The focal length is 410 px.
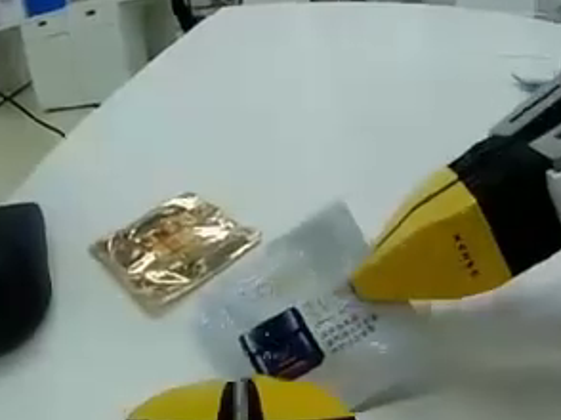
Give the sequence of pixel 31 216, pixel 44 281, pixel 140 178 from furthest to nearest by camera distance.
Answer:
pixel 140 178 > pixel 31 216 > pixel 44 281

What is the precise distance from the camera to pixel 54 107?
97.67 inches

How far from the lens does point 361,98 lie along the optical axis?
0.325 metres

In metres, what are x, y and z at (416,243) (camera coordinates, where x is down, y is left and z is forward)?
(0.009, -0.038, 0.106)

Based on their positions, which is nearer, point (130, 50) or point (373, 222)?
point (373, 222)

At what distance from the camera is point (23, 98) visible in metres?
2.773

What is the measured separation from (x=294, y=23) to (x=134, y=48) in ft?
7.043

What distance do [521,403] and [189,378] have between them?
0.112m

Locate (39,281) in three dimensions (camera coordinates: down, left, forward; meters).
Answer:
(0.031, 0.099, 0.144)

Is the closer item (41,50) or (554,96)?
(554,96)

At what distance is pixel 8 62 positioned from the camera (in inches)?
105.04

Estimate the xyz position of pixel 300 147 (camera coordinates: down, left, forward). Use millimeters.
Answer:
(-39, -13, 252)

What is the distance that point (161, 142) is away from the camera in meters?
0.269

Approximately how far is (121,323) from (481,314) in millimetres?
137

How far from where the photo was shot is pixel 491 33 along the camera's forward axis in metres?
0.626

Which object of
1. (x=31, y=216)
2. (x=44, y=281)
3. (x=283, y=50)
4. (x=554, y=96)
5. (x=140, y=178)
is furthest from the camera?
(x=283, y=50)

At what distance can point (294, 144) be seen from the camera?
0.838 feet

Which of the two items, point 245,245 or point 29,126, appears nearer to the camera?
point 245,245

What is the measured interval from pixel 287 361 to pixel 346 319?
0.076 ft

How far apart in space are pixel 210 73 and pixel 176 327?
1.052 ft

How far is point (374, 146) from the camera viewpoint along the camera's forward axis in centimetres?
25.0

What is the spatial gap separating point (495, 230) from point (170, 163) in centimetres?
19.5

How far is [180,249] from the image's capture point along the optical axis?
0.174 metres
